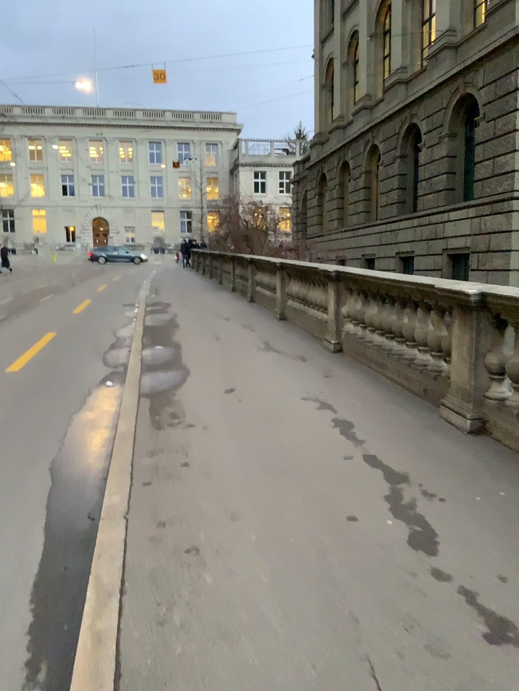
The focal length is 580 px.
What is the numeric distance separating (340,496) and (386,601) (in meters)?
0.98

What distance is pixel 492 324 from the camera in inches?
159

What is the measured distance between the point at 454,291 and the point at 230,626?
3069 mm

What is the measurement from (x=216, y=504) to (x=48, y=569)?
0.94 metres

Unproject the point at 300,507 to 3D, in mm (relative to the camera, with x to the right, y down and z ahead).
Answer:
(234, 956, 3248)

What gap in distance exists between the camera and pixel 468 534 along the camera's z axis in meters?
2.86

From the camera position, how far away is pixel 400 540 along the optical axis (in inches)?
112

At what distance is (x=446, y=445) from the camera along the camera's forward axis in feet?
13.2

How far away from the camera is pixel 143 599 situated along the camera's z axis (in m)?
2.46

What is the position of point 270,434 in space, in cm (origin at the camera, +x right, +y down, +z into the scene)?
(9, 74, 442)

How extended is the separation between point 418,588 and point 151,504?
1.57m

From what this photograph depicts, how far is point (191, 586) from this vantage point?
254 centimetres

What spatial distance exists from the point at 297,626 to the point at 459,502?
4.43ft

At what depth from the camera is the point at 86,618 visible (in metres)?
2.35

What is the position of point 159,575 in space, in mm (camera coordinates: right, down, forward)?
(-451, 1082, 2629)

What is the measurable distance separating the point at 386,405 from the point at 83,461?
2.53 m

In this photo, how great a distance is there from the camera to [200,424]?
4723mm

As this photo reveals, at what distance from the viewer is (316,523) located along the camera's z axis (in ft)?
10.0
